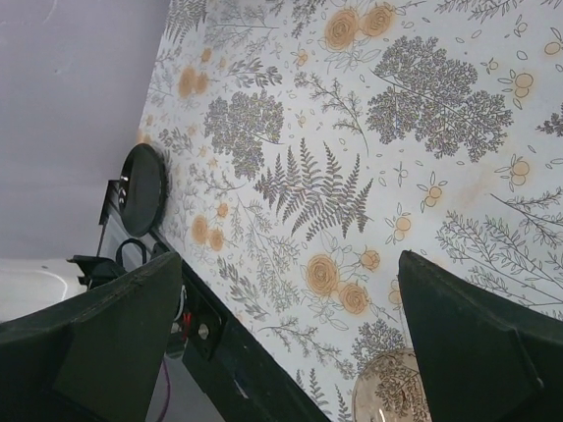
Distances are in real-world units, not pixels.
Q1. So how far is the point at <479, 261> from the point at <156, 24>?
A1. ~25.0 in

Q2. So how far is the point at <11, 222> from the point at <185, 94>?
A2. ~14.9 in

Q3. So how far is the point at <492, 163> from the point at <64, 189>?
A3. ~26.7 in

Q4. Depth estimate for the point at <479, 261>, please.
A4. It's 10.6 in away.

Q5. How far is the point at <156, 24> from me, looking through this camera?
A5. Depth: 25.9 in.

Q6. Distance of the point at <11, 222> from the lens?
A6. I'd estimate 25.9 in.

Q7. What is the depth value of the point at <64, 189>?
A7. I'd say 27.1 in.

